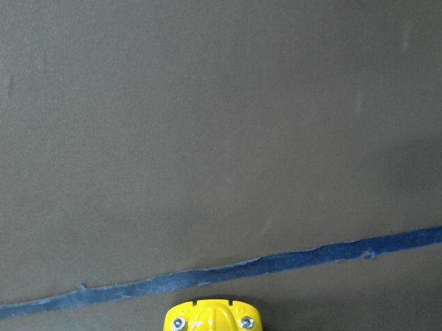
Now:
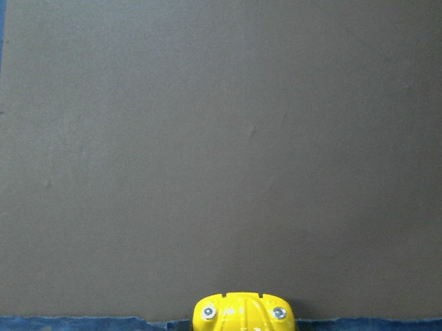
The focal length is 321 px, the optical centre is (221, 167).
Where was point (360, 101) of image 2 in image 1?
[140, 21]
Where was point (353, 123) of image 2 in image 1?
[136, 53]
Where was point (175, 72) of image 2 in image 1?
out of view
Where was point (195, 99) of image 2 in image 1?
out of view
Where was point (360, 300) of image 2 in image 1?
[175, 254]
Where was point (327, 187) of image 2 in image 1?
[118, 142]
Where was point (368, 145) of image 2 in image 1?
[158, 81]
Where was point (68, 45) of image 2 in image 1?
out of view
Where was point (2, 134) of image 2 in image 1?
out of view
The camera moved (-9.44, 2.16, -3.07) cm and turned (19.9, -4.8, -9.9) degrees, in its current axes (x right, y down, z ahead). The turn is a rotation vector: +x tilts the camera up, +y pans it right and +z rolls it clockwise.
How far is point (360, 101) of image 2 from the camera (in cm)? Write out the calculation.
Same point in image 1: (140, 21)
Lens distortion: small
With the camera's turn undone = (140, 21) rotated by (-19.9, 4.8, 9.9) degrees = (189, 134)
Parallax in x = 189 - 360 = -171 px
Pixels from centre = 189 - 221 = -32 px
Depth = (focal length * move right - pixels from centre * move ahead) / parallax = (321 * (-9.44) - (-32) * (-3.07)) / (-171) = (-3030.24 - 98.24) / (-171) = -3128.48 / (-171) = 18.3 cm
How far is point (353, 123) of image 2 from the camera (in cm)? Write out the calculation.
Same point in image 1: (136, 53)
Lens distortion: small
With the camera's turn undone = (136, 53) rotated by (-19.9, 4.8, 9.9) degrees = (179, 160)
Parallax in x = 179 - 353 = -174 px
Pixels from centre = 179 - 221 = -42 px
Depth = (focal length * move right - pixels from centre * move ahead) / parallax = (321 * (-9.44) - (-42) * (-3.07)) / (-174) = (-3030.24 - 128.94) / (-174) = -3159.18 / (-174) = 18.2 cm
